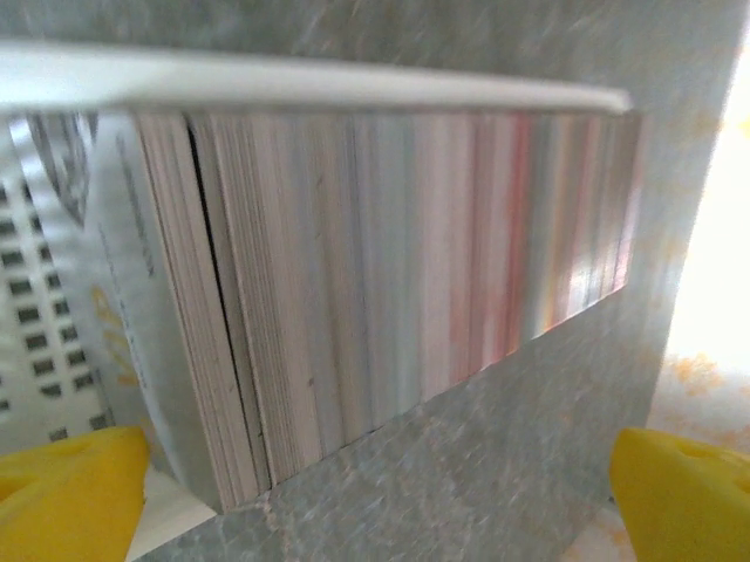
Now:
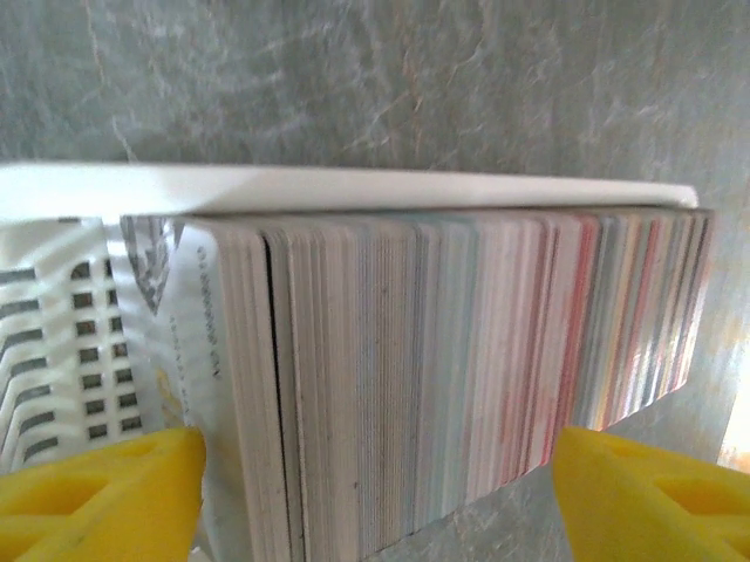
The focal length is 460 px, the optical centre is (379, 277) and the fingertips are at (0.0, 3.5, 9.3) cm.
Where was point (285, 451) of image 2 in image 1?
[233, 349]
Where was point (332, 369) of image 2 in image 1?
[273, 263]
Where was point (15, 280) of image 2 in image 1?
out of view
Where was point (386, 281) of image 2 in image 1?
[320, 171]
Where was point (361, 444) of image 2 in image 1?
[312, 341]
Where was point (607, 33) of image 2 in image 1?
out of view
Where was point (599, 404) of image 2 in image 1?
[546, 303]
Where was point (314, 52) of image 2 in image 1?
out of view
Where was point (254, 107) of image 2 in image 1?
[183, 2]
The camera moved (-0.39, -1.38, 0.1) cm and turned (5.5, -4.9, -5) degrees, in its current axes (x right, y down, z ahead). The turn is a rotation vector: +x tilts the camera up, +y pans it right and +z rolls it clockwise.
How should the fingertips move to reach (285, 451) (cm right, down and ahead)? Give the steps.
Same point in image 1: (233, 349)
Lens distortion: small
With the camera's turn undone = (233, 349) rotated by (-5.5, 4.9, 5) degrees = (265, 381)
Shift in y = 381 - 451 = -70 px
Pixels from centre = 381 - 277 = 104 px
Depth = (focal length * move down - pixels from centre * move ahead) / shift = (460 * (-1.38) - 104 * 0.1) / (-70) = (-634.8 - 10.4) / (-70) = -645.2 / (-70) = 9.2 cm
Right of the camera = (x - centre x) * depth / focal length = (285 - 379) * 9.2 / 460 = -1.9 cm
Down from the camera = (y - centre y) * depth / focal length = (451 - 277) * 9.2 / 460 = 3.5 cm
From the fingertips = (right, down, depth) - fingertips = (-1.9, 3.5, 9.2) - (0.0, 3.5, 9.3) = (-1.9, 0.0, -0.1) cm
Between the fingers? yes
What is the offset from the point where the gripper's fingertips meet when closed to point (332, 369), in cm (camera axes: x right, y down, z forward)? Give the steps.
Same point in image 1: (273, 263)
Lens distortion: small
With the camera's turn undone = (273, 263) rotated by (-5.5, 4.9, 5) degrees = (313, 300)
Shift in y = 300 - 369 = -69 px
Pixels from centre = 300 - 277 = 23 px
Depth = (focal length * move down - pixels from centre * move ahead) / shift = (460 * (-1.38) - 23 * 0.1) / (-69) = (-634.8 - 2.3) / (-69) = -637.1 / (-69) = 9.2 cm
Right of the camera = (x - centre x) * depth / focal length = (332 - 379) * 9.2 / 460 = -0.9 cm
Down from the camera = (y - centre y) * depth / focal length = (369 - 277) * 9.2 / 460 = 1.8 cm
From the fingertips = (right, down, depth) - fingertips = (-0.9, 1.8, 9.2) - (0.0, 3.5, 9.3) = (-0.9, -1.7, -0.1) cm
Between the fingers? maybe
